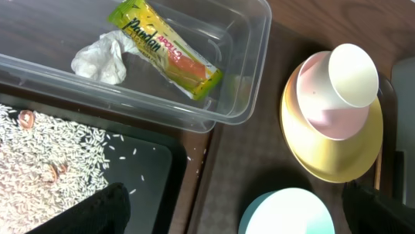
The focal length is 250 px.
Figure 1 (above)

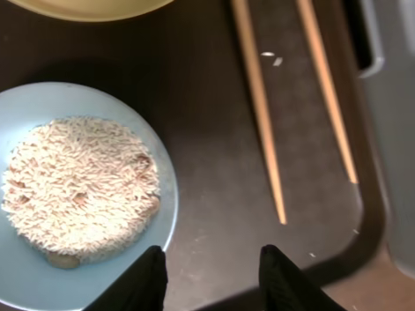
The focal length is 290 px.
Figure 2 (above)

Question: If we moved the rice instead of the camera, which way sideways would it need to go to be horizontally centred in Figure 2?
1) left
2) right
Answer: 2

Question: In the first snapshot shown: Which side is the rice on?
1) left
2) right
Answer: 1

